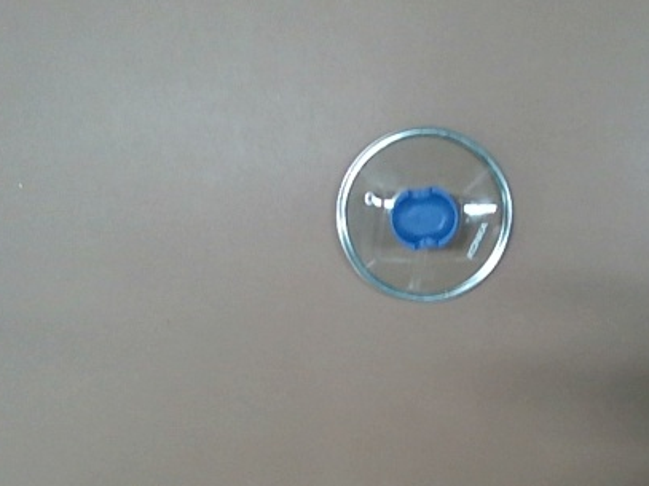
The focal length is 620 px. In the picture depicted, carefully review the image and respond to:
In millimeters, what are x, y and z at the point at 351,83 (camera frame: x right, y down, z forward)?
(28, -154, 618)

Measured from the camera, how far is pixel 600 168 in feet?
1.916

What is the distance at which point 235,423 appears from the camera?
660mm

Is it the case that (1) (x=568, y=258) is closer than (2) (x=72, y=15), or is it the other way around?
(1) (x=568, y=258)

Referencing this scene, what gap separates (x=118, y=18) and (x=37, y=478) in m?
0.500

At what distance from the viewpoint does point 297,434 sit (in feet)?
2.133

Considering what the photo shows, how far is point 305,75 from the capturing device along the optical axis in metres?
0.625

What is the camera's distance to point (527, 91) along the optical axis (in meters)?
0.592

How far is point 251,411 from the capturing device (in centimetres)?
65.7

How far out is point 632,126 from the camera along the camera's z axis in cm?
57.7

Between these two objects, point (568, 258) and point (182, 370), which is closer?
point (568, 258)

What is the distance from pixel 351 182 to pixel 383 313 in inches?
5.33

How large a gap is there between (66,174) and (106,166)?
0.044 metres

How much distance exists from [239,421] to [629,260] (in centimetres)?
43.5

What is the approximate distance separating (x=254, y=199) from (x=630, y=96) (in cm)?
38.1

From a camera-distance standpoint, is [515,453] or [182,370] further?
[182,370]

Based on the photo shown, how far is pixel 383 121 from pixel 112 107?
0.896 ft

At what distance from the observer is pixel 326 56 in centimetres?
62.1

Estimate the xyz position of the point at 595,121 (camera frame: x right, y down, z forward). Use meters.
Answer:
(0.261, -0.117, 0.582)

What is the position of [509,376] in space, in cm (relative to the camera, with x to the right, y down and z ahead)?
(19.0, 13.7, 61.0)

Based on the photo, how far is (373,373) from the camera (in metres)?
0.633
